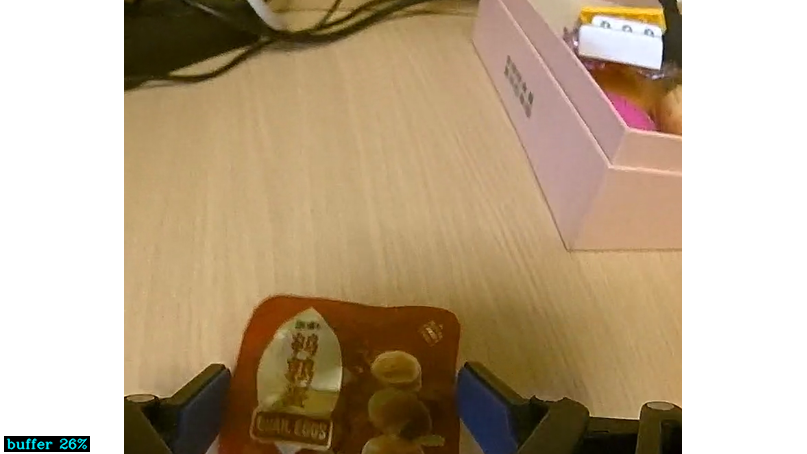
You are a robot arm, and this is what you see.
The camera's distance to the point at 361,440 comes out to 13.2 cm.
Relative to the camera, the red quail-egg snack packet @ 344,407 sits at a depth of 14.0 cm.
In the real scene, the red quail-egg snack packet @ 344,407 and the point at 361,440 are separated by 1.2 cm, point to point.
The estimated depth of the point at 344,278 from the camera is 20.1 cm.
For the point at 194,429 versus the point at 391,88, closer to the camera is the point at 194,429.
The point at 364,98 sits 28.3 cm from the camera.
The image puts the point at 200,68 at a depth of 28.3 cm.
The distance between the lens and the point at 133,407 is 8.4 cm.
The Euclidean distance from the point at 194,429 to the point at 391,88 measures 23.3 cm.
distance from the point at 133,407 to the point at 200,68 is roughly 24.8 cm
